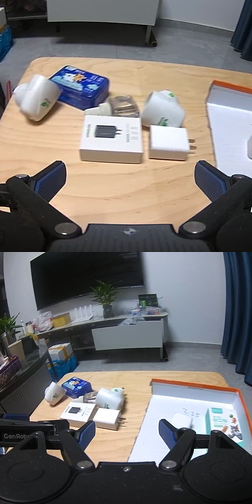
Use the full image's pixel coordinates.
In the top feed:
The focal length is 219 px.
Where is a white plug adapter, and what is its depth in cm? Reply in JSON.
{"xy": [169, 142], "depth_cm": 26.9}
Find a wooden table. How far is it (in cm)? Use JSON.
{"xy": [120, 195], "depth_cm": 23.7}
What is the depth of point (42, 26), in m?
1.385
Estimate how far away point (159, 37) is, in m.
1.441
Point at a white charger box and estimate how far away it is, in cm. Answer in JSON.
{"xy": [110, 139], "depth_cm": 26.2}
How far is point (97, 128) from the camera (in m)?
0.271
